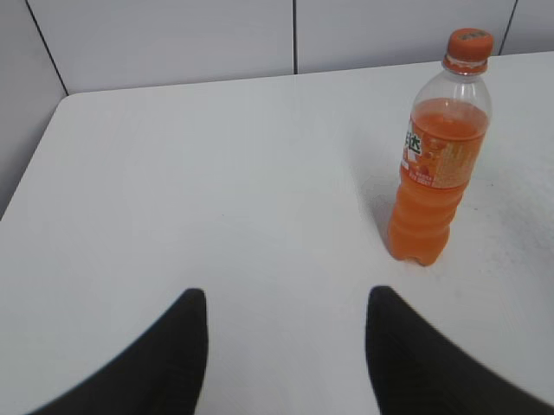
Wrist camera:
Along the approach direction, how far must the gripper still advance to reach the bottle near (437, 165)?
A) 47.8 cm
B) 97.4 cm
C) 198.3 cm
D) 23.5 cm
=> D)
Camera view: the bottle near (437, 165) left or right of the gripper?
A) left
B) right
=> B)
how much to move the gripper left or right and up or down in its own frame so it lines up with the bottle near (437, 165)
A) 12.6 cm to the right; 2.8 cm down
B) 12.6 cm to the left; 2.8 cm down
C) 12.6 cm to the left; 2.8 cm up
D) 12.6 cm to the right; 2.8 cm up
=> A)
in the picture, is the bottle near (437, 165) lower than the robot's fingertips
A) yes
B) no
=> B)
